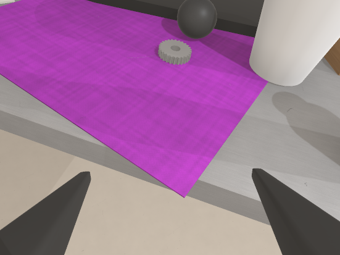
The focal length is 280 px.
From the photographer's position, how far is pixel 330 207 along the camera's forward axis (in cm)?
19.1

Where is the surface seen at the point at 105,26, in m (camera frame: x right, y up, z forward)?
(-0.069, 0.108, 0.302)

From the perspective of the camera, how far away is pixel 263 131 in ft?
0.761

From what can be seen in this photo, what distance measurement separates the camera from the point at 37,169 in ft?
3.815

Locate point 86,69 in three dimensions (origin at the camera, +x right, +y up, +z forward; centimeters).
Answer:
(-7.4, 5.1, 24.9)

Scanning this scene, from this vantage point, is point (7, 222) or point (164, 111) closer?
point (164, 111)

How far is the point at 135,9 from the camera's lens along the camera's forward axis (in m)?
0.334

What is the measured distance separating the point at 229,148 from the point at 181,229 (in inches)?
37.14

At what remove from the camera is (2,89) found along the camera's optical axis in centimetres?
21.9

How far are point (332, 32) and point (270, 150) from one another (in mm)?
111

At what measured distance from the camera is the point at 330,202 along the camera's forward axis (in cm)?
19.4

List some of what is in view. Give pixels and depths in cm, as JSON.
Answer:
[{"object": "gear", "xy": [174, 52], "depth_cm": 27.5}, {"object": "ball", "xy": [197, 17], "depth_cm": 28.2}, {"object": "cup", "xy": [303, 25], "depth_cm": 22.5}]

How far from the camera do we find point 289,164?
212mm

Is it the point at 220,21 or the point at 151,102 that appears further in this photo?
the point at 220,21

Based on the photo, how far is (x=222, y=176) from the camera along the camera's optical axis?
0.195 metres

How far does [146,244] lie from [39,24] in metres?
0.908

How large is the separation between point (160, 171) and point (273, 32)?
0.526 feet

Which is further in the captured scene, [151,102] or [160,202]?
[160,202]
